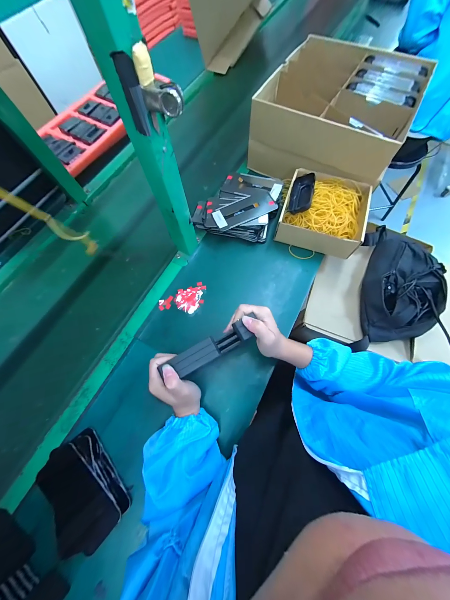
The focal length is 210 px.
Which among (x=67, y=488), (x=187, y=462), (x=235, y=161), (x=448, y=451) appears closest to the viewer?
(x=448, y=451)

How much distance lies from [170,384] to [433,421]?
0.301m

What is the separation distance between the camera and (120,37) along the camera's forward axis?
0.200 meters

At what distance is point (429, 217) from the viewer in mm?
1661

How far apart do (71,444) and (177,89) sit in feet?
1.853

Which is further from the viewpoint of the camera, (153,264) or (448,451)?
(153,264)

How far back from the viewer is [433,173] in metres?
1.695

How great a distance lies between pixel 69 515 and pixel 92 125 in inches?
40.03

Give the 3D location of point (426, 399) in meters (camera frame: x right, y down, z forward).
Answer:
(0.212, 0.104, 0.218)

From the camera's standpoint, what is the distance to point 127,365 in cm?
45.5

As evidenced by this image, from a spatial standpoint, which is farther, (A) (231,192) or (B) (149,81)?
(A) (231,192)

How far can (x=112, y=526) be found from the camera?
0.338 meters

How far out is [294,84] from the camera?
53.0 centimetres

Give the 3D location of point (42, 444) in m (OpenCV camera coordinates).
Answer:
(-0.354, 0.281, 0.403)

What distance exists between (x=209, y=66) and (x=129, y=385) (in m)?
1.287

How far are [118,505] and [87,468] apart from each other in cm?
8.3

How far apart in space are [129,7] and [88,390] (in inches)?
22.26

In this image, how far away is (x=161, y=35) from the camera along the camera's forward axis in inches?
40.36

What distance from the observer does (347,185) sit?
52.6 cm

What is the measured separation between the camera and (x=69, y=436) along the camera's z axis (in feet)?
1.330

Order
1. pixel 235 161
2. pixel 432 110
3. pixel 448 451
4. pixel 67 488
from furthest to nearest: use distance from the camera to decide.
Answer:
1. pixel 432 110
2. pixel 235 161
3. pixel 67 488
4. pixel 448 451

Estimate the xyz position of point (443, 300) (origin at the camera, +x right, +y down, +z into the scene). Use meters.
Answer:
(0.491, 0.000, 0.466)

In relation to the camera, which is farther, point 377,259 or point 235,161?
point 235,161
